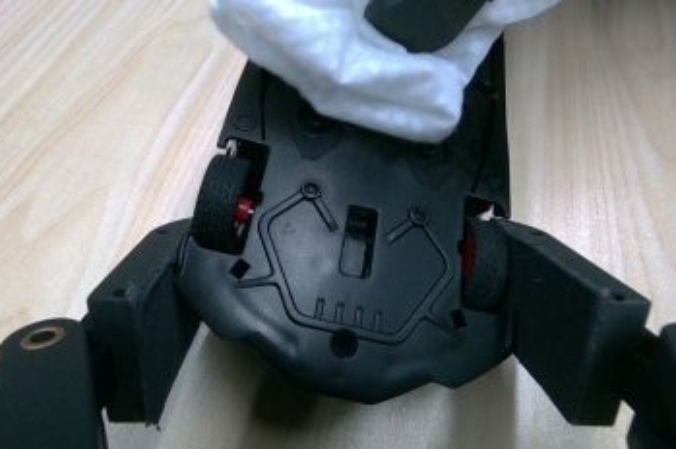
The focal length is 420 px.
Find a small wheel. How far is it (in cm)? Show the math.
Location: (221, 202)
Opposite edges: (209, 249), (234, 157)
Span in pixels = sqrt((234 - 209)^2 + (249 - 157)^2) = 95 px
Physical span: about 1.9 cm
Depth = focal length * physical span / span in pixels = 420 * 1.9 / 95 = 8.4 cm
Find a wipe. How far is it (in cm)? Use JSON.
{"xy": [378, 86], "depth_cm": 8.3}
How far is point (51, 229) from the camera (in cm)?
12.8
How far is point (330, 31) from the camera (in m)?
0.079
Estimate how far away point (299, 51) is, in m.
0.079
